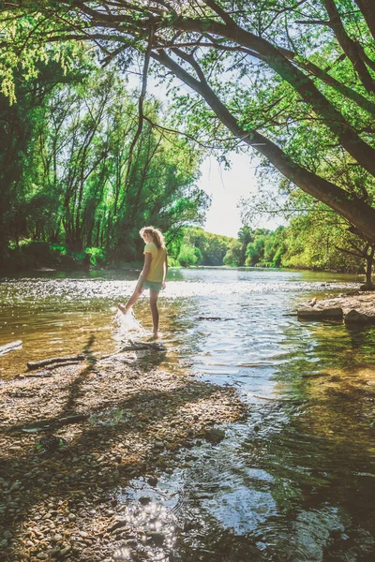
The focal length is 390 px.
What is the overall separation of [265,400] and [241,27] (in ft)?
23.8

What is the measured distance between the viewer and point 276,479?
3.33m

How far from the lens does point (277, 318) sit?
14156 millimetres

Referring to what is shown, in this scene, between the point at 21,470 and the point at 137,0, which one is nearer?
the point at 21,470

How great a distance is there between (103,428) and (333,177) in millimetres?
21806

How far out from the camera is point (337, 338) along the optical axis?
10523mm

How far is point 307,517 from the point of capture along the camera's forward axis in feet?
9.25

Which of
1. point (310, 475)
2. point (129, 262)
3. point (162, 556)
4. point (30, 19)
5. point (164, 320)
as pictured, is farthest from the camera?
point (129, 262)

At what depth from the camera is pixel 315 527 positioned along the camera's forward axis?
270 centimetres

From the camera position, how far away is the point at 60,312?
1430 centimetres

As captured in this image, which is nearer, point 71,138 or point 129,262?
point 71,138

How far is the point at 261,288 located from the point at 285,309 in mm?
13089

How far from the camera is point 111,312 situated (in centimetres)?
1455

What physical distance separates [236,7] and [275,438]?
26.4 ft

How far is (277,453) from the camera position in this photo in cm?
378

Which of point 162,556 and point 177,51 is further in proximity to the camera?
point 177,51

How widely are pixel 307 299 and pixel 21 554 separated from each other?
69.8ft

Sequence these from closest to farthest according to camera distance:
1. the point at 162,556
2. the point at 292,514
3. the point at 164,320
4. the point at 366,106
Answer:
the point at 162,556 → the point at 292,514 → the point at 366,106 → the point at 164,320

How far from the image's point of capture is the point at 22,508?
2758 millimetres

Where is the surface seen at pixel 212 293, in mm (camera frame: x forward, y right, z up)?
(25031, 1592, -811)

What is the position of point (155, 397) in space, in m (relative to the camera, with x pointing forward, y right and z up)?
(5.35, -0.44, -1.60)

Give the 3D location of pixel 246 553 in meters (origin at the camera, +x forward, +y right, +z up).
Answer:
(2.46, 0.37, -1.71)

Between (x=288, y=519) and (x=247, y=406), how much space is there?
2322mm
